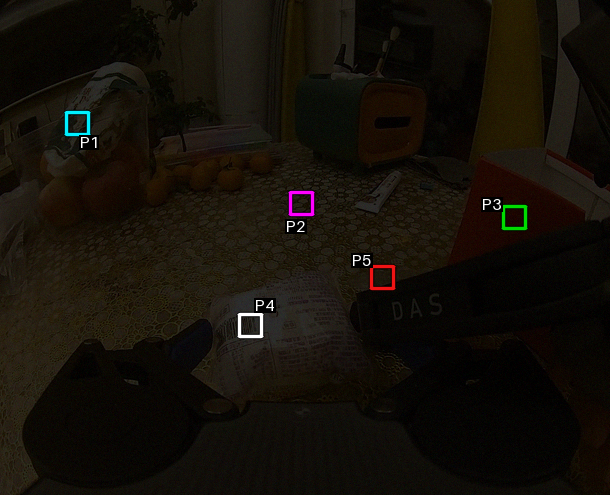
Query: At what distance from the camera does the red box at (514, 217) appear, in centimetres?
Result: 15
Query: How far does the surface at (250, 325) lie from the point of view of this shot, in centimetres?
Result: 13
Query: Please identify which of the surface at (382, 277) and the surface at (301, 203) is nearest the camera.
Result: surface at (382, 277)
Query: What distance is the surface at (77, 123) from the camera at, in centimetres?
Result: 25
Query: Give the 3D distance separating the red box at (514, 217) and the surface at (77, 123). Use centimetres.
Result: 46
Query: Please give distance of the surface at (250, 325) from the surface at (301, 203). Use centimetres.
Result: 23
